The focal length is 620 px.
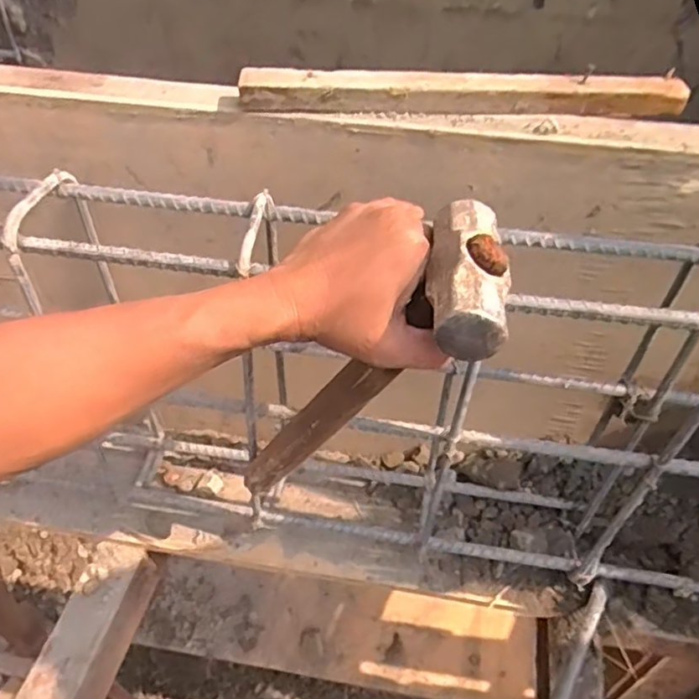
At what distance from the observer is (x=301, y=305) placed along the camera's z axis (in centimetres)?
35.6

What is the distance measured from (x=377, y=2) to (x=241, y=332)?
29.67 inches

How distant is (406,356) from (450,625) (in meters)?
1.481

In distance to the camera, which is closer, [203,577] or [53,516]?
[53,516]

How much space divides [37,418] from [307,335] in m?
0.150

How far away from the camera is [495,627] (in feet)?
5.192

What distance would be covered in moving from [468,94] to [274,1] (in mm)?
625

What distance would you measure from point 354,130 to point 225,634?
1539 millimetres

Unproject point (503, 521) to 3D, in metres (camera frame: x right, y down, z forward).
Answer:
(0.163, 0.182, 0.649)

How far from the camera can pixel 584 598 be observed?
60.2 centimetres

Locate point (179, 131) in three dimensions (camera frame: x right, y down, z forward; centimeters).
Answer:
(-13.8, -17.8, 50.7)

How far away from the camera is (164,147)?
52.2 cm

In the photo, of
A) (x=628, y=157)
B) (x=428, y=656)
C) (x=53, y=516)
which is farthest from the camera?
(x=428, y=656)

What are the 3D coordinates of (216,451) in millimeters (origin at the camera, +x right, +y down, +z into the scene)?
(-151, 116, 701)

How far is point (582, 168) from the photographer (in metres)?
0.468

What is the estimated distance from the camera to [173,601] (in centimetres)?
169.8

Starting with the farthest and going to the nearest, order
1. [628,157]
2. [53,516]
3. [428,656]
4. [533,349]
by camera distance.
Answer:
[428,656], [53,516], [533,349], [628,157]

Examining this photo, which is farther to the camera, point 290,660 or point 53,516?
point 290,660

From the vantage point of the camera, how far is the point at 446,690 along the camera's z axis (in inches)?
60.57

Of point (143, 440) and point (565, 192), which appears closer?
point (565, 192)

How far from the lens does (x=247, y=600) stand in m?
1.683

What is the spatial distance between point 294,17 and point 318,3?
2.15 inches

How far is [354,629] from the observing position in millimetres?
1635
